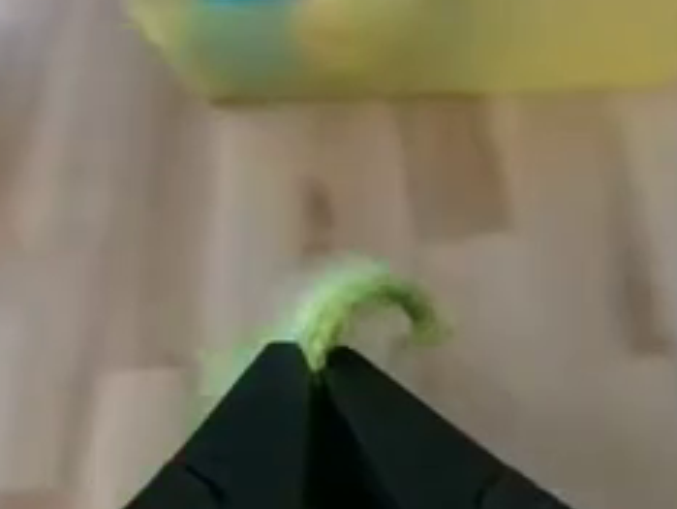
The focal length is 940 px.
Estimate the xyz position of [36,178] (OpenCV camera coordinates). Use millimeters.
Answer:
(-152, -38, 457)

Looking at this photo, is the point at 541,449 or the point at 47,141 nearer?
the point at 541,449

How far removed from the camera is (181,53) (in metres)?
0.44

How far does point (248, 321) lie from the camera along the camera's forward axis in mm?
380

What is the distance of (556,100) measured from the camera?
0.41 meters

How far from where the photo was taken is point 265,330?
375 mm

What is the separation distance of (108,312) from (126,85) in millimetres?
140

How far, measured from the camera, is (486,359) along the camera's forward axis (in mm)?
346

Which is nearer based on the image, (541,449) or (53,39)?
(541,449)

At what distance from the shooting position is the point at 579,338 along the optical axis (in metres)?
0.34

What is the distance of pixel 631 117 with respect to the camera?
0.39 m

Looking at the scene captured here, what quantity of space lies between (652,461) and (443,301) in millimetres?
93

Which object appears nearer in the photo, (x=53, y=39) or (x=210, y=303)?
(x=210, y=303)

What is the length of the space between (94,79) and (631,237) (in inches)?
11.19

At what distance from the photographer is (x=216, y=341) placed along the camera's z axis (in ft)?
1.24

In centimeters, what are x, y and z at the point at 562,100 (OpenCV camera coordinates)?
(9.3, -6.5, 40.6)

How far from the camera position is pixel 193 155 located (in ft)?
1.45

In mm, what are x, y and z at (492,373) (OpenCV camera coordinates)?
(53, 42, 343)

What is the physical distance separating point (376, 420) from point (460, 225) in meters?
0.30

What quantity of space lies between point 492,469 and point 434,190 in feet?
1.05

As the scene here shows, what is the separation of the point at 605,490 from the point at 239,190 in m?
0.20
